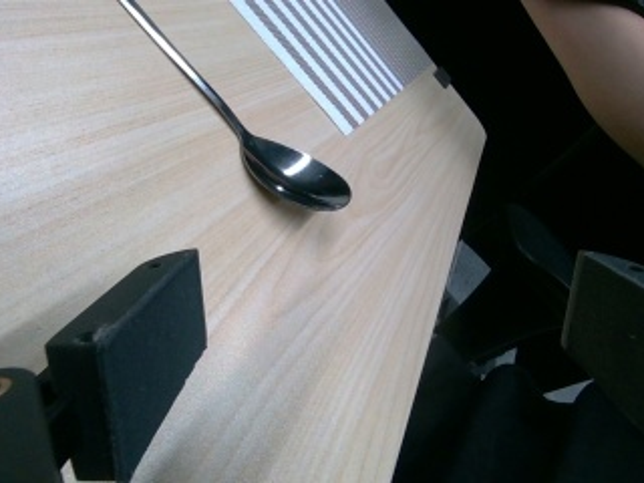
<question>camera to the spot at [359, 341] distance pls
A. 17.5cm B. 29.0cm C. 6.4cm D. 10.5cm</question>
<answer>A.</answer>
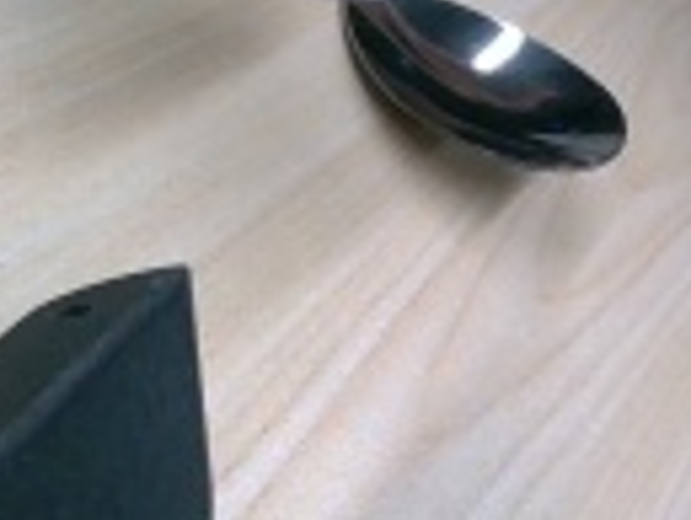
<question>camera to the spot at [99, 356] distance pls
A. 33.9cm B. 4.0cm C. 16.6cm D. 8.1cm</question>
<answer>D.</answer>
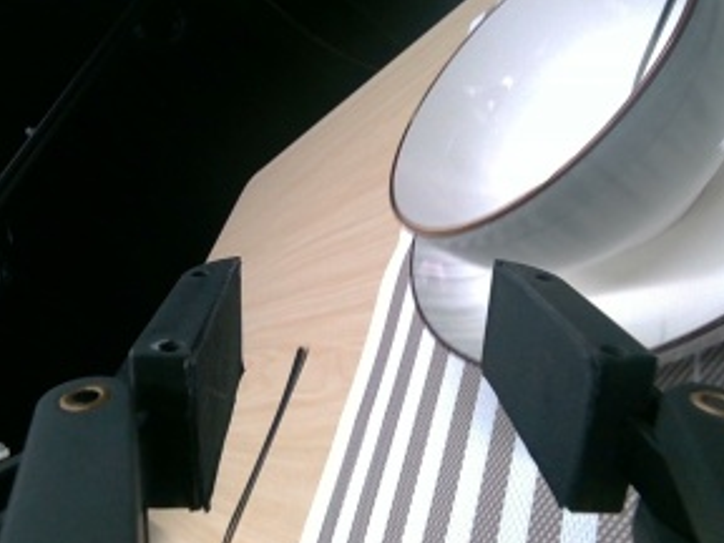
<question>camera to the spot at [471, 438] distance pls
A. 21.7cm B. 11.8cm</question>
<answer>A.</answer>
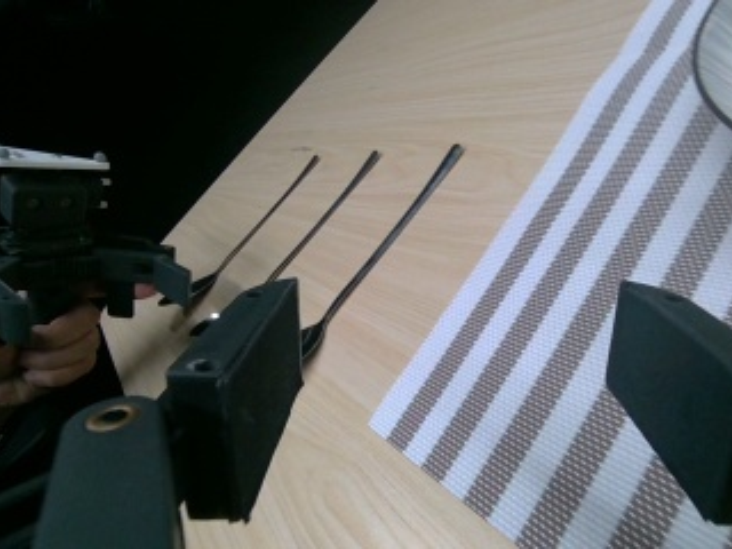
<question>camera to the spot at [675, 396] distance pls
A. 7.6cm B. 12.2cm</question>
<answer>A.</answer>
